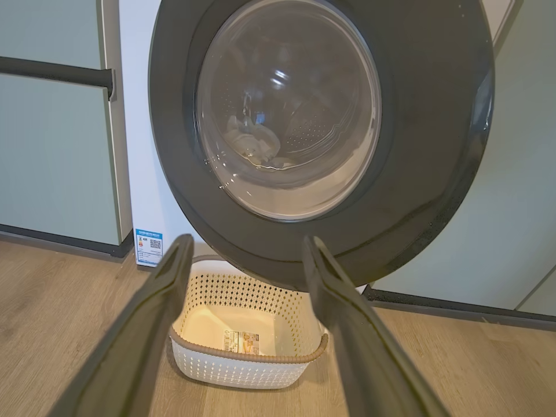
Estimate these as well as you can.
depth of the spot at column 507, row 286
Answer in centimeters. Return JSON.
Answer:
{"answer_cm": 78.9}
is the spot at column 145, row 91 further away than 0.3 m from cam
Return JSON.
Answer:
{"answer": true}
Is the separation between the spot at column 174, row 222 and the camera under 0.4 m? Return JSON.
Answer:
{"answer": false}
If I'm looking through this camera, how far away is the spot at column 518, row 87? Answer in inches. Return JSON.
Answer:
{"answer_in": 20.4}
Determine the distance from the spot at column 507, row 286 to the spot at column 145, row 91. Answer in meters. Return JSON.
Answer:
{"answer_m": 0.979}
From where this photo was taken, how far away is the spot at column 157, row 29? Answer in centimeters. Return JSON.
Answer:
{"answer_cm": 43.3}
